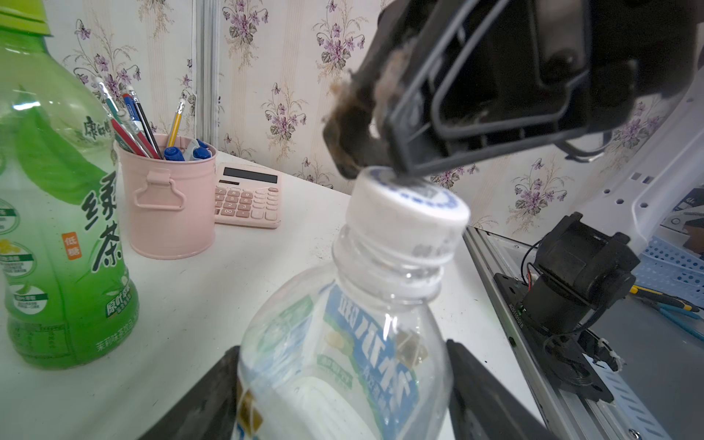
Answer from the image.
Input: how far forward must the claw go to be level with the pink pen cup near 171,205
Output: about 18.0 centimeters
Input: Tell me whether the calculator near 248,198 is left or right of the end effector.
Output: left
Input: Project the fingertip-to-calculator near 248,198 vector onto the approach axis: how long is it?
Output: about 33.3 centimeters
Input: how much to nudge the hand left or right for the pink pen cup near 171,205
Output: left by 18.9 centimeters
